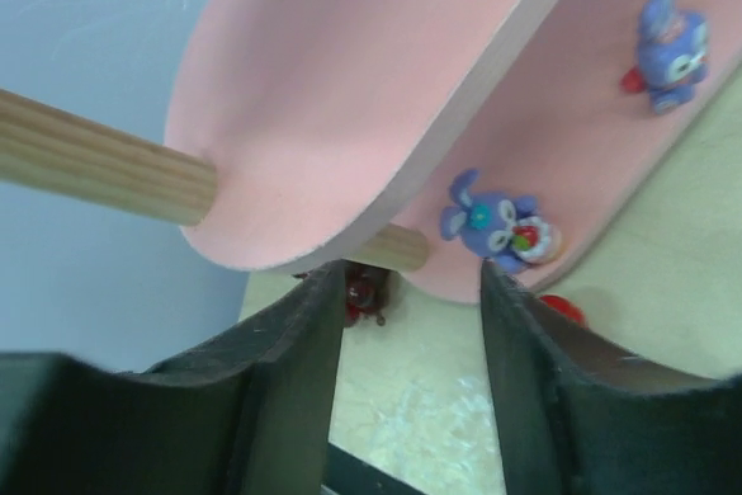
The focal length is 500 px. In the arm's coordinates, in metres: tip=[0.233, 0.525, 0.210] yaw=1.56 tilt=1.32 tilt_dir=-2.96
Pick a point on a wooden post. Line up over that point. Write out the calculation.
Wooden post: pixel (55, 151)
Going straight down, the gripper lands at: (611, 338)
Offset right in the image ≈ -0.093 m
Offset up in the image ≈ 0.042 m
Image right, in the arm's axes = (cos(yaw), sin(yaw)) = (cos(1.56), sin(1.56)) = (0.011, 1.000)
Image up, in the arm's axes = (-sin(yaw), cos(yaw)) = (-1.000, 0.011)
Move = offset right × image right + offset up × image up = -0.093 × (0.011, 1.000) + 0.042 × (-1.000, 0.011) = (-0.043, -0.093) m
Target = tip + move = (0.233, 0.525) + (-0.043, -0.093) = (0.190, 0.432) m
Length of the move = √((-0.043)² + (-0.093)²) = 0.102 m
Lined up to begin with (within 0.02 m)? 0.102 ≥ 0.02, so no
